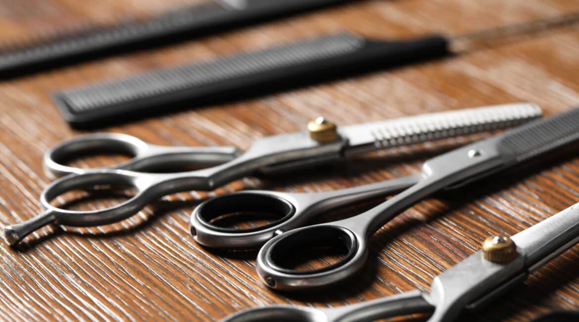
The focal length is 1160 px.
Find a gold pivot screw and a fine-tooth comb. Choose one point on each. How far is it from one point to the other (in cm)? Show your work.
Gold pivot screw: pixel (499, 249), depth: about 29.3 cm
Fine-tooth comb: pixel (238, 76), depth: about 42.8 cm
Difference in the image plane: about 8.9 cm
Depth difference = 42.8 - 29.3 = 13.5 cm
Straight-line distance = sqrt(difference in the image plane^2 + depth difference^2) = sqrt(8.9^2 + 13.5^2) = 16.2 cm
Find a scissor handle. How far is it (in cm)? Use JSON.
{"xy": [276, 210], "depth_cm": 33.2}
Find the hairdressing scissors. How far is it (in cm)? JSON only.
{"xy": [235, 160], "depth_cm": 35.2}
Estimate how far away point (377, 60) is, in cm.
44.2
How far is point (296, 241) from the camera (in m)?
0.313
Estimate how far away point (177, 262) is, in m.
0.323
